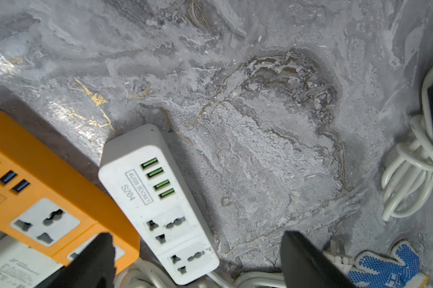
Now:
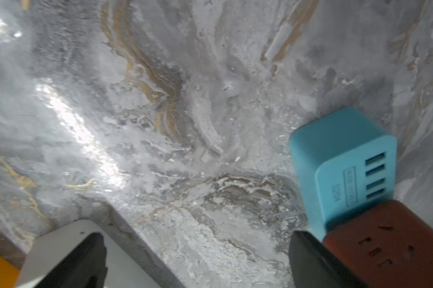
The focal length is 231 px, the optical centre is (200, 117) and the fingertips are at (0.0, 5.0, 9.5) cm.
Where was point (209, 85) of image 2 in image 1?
out of view
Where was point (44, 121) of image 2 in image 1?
[104, 35]
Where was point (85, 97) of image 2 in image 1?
[129, 4]
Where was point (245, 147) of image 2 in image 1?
[263, 24]
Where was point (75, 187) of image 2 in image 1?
[136, 96]
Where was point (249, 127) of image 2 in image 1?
[262, 3]
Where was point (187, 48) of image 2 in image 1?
out of view
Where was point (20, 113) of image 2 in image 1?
[85, 31]
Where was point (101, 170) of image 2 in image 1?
[153, 74]
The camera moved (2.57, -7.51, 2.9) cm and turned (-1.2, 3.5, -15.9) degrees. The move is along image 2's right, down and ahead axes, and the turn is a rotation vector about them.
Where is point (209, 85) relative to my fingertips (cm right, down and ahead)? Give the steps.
In image 1: out of view, so can't triangulate
Depth by eye: about 12.8 cm
Right of the camera = (x - centre x) * depth / focal length = (209 - 200) * 12.8 / 231 = 0.5 cm
Down from the camera = (y - centre y) * depth / focal length = (85 - 117) * 12.8 / 231 = -1.8 cm
From the fingertips = (right, down, depth) - fingertips = (0.5, -1.8, 12.8) - (0.0, 5.0, 9.5) = (0.5, -6.8, 3.3) cm
Between the fingers? no
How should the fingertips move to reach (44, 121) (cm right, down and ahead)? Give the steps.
In image 1: (104, 35)
Lens distortion: small
With the camera's turn undone = (104, 35) rotated by (1.2, -3.5, 15.9) degrees = (114, 1)
Disparity in y = 1 - 121 = -120 px
Pixels from centre = 1 - 117 = -116 px
Depth = (focal length * move down - pixels from centre * move ahead) / disparity = (231 * (-7.51) - (-116) * 2.9) / (-120) = (-1734.81 - (-336.4)) / (-120) = -1398.41 / (-120) = 11.7 cm
Right of the camera = (x - centre x) * depth / focal length = (44 - 200) * 11.7 / 231 = -7.9 cm
Down from the camera = (y - centre y) * depth / focal length = (121 - 117) * 11.7 / 231 = 0.2 cm
From the fingertips = (right, down, depth) - fingertips = (-7.9, 0.2, 11.7) - (0.0, 5.0, 9.5) = (-7.9, -4.8, 2.2) cm
Between the fingers? no
